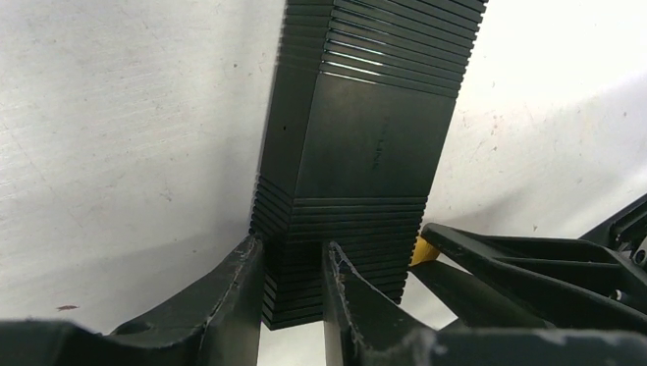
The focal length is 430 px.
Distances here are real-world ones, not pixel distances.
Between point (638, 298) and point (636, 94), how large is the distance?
0.695ft

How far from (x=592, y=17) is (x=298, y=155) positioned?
20.8 centimetres

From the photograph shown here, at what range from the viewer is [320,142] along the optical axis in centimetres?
13.6

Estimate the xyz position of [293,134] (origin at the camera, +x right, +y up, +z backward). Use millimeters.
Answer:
(-10, 15, -137)

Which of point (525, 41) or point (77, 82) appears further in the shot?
point (525, 41)

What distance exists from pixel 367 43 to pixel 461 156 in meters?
0.109

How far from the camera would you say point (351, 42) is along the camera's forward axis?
129 mm

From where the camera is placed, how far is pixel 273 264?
0.148 m

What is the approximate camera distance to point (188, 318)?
0.078 meters

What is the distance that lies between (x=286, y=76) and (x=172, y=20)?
3.8 centimetres

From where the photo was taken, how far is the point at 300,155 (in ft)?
0.441

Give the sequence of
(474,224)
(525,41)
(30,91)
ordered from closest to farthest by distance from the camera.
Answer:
(30,91) → (525,41) → (474,224)

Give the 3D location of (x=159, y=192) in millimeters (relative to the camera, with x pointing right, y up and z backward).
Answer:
(-53, -3, -136)

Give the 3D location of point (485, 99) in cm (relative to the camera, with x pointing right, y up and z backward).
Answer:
(8.0, 4.1, -21.4)

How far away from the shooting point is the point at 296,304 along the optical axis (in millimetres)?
151

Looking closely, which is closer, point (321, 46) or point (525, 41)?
point (321, 46)

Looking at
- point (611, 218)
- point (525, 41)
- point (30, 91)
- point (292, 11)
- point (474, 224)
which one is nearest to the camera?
point (30, 91)

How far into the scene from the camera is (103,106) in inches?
4.67

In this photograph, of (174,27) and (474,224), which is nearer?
(174,27)

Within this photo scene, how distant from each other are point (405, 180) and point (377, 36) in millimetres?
53

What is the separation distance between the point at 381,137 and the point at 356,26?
37 mm

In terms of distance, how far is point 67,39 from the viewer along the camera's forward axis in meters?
0.109

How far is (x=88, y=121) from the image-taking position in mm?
118
